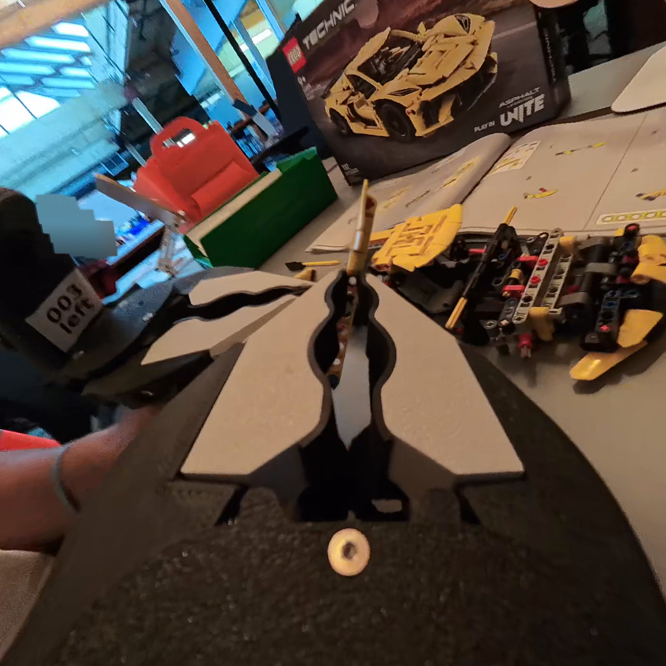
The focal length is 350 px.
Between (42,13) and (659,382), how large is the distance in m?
6.125

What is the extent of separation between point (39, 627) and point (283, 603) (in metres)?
0.033

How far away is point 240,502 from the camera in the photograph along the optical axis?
64 millimetres

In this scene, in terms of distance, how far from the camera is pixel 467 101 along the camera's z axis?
0.440 metres

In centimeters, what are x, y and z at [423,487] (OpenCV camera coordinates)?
(1.8, 3.0, 6.9)

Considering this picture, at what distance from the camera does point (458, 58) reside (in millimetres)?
411

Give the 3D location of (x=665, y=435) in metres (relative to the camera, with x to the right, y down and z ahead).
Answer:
(0.142, 0.043, 0.140)

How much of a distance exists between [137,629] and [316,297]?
85mm

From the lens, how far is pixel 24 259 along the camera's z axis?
175mm

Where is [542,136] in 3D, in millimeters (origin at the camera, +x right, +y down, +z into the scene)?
(233, -216, 352)

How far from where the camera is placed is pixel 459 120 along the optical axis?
0.464 meters

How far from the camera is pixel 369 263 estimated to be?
1.120ft

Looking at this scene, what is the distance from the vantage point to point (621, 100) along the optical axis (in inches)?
13.20

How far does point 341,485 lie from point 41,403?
1115 mm

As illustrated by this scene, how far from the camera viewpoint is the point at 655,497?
0.130 metres

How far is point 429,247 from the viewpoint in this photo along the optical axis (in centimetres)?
22.7

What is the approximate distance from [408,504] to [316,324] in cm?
13.0
